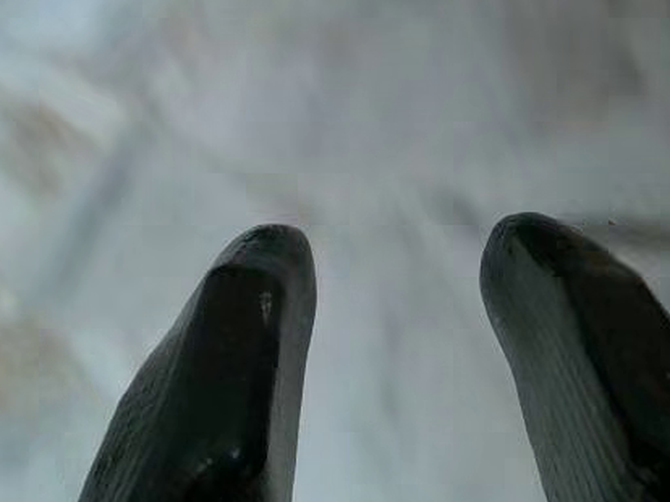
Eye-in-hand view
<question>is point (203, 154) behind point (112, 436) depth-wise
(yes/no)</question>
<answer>yes</answer>
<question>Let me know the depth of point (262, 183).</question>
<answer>91.4 cm</answer>
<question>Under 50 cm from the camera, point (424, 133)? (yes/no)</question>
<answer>no</answer>
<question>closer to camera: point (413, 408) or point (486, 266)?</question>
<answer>point (486, 266)</answer>
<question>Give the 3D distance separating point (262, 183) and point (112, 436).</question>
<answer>86.3 cm</answer>
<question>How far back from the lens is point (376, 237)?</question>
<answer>85.5 cm</answer>
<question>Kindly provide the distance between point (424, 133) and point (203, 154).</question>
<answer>32.3 cm</answer>
